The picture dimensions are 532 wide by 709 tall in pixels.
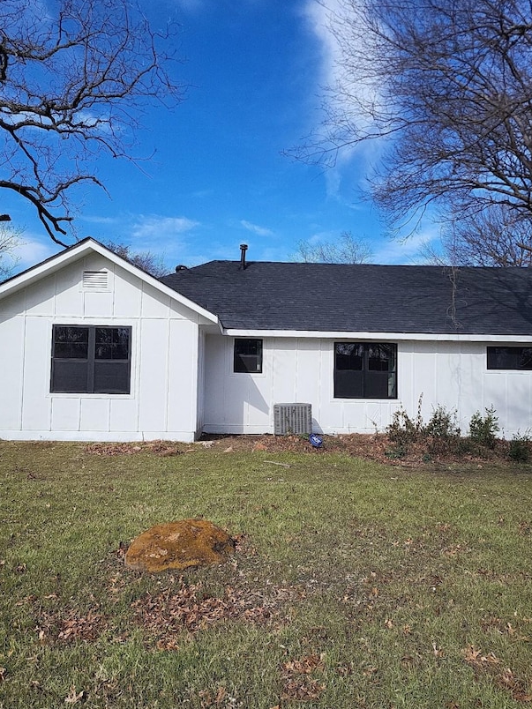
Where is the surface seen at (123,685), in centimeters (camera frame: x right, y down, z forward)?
(-82, 191, 281)

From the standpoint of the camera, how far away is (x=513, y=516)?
6.11m

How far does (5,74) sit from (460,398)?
43.6 feet

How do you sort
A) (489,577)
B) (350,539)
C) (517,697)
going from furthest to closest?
(350,539) → (489,577) → (517,697)

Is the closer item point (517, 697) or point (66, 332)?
point (517, 697)

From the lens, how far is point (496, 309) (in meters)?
14.3

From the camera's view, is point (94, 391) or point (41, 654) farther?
point (94, 391)

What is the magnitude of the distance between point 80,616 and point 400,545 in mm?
3077

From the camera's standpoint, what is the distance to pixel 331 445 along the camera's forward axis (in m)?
11.2

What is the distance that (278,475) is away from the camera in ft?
27.1

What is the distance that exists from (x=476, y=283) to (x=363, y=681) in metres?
15.4

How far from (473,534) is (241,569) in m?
2.71

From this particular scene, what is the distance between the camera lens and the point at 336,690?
2784 millimetres

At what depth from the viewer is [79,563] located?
4374 millimetres

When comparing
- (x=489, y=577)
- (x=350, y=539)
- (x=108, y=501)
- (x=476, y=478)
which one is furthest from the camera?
(x=476, y=478)

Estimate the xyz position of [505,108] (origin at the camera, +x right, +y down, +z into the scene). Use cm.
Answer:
(325, -333, 669)

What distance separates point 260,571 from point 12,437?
29.3ft

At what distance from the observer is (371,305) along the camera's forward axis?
1416cm

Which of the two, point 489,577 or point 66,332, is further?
point 66,332

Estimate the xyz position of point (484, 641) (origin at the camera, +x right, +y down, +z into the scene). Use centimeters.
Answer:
(147, 193, 328)

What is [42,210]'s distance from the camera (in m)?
13.3

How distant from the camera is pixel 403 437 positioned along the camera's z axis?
11022 millimetres

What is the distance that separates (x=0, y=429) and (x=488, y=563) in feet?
34.4
